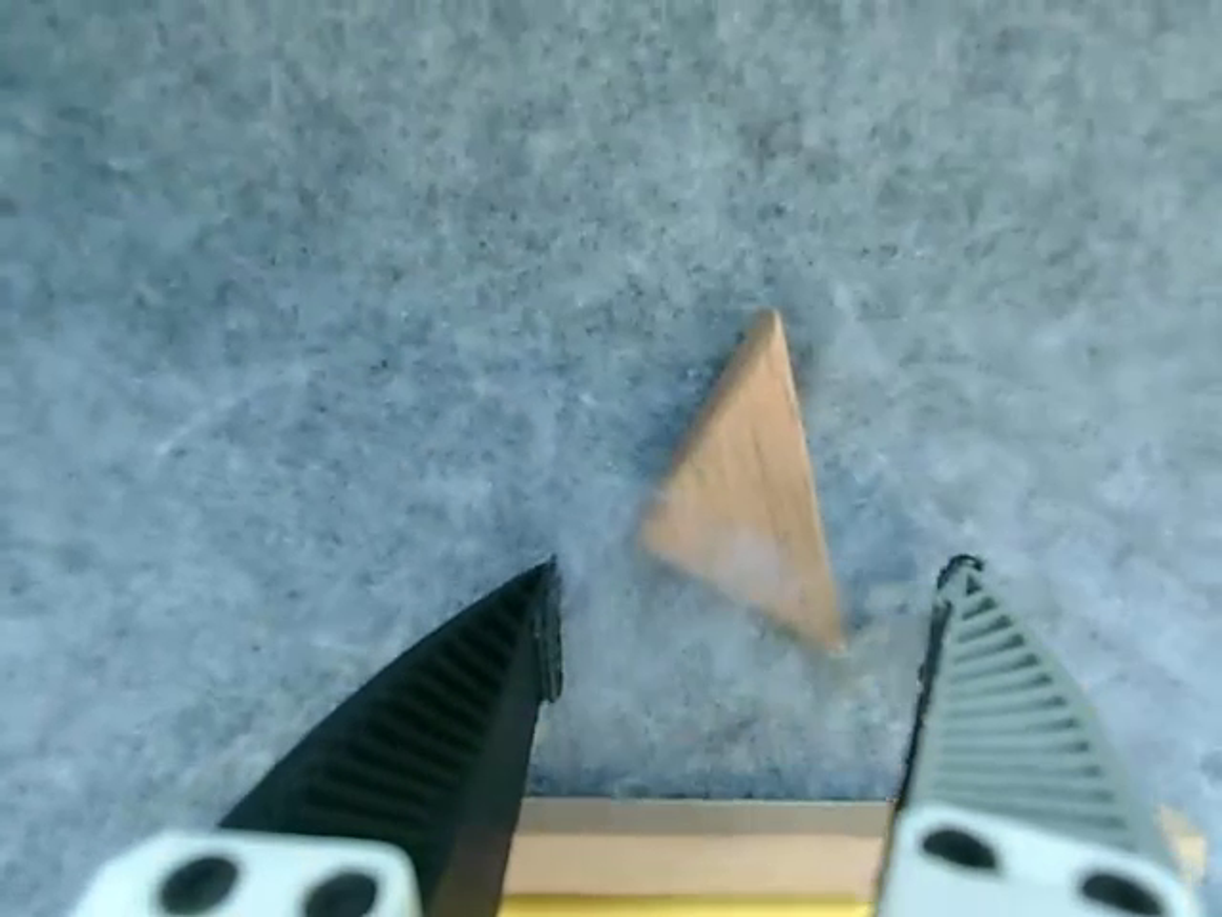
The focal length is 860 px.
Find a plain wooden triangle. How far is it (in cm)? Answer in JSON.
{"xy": [745, 497], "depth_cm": 11.2}
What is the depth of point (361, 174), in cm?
10.6
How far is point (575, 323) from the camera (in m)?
0.111
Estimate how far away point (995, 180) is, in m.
0.110
